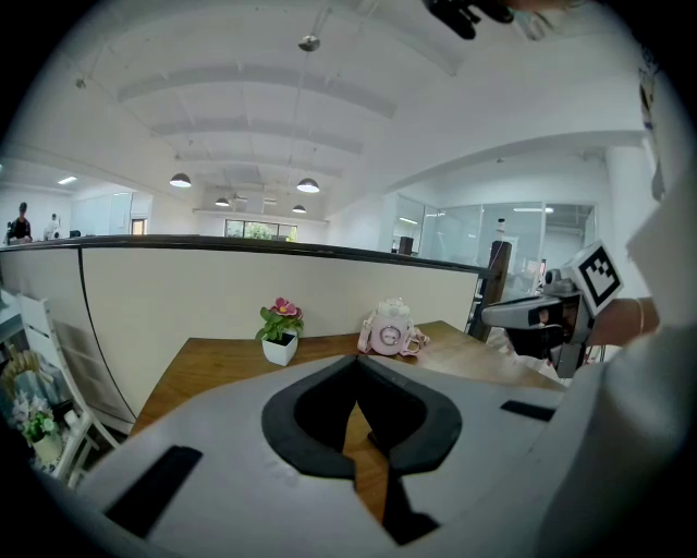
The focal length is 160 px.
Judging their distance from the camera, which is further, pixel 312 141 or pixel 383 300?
pixel 312 141

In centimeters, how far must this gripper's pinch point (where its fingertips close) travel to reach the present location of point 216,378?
37.0

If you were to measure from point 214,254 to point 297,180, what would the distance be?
5001 millimetres

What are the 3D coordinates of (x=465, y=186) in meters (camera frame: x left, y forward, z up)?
(-2.535, 2.967, 1.971)

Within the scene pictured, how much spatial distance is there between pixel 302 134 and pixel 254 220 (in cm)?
299.1

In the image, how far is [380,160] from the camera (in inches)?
107.41

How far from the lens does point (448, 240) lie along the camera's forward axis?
11.756ft

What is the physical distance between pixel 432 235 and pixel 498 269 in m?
3.040

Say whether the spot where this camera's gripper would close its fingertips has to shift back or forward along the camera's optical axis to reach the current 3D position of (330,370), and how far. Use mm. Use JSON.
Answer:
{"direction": "back", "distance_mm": 26}

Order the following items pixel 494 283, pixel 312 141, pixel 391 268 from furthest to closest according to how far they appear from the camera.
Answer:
pixel 312 141
pixel 494 283
pixel 391 268

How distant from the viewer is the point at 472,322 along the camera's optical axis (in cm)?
113.1

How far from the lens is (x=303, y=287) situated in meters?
0.453

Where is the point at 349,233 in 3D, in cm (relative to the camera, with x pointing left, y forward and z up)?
(7.6, 420.3, 108.2)

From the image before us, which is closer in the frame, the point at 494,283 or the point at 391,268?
the point at 391,268

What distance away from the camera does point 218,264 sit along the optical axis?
352 millimetres

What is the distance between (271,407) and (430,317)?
2.540 feet

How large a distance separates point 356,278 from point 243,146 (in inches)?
181.57

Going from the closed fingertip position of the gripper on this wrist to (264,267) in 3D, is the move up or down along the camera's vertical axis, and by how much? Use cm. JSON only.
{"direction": "up", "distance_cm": 7.3}

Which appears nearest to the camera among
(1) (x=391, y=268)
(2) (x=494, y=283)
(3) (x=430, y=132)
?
(1) (x=391, y=268)

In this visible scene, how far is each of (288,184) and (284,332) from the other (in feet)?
17.874

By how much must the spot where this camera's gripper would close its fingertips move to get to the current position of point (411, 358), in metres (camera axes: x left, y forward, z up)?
(-0.166, 0.328, -0.192)

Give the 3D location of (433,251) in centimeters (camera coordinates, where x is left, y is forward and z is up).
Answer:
(-208.3, 388.8, 60.7)

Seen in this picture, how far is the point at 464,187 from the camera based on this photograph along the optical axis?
2987mm

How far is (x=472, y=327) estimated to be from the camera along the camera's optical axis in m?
1.143

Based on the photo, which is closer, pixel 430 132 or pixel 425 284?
pixel 425 284

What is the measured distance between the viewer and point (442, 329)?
633mm

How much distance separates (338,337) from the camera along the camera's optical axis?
0.512 metres
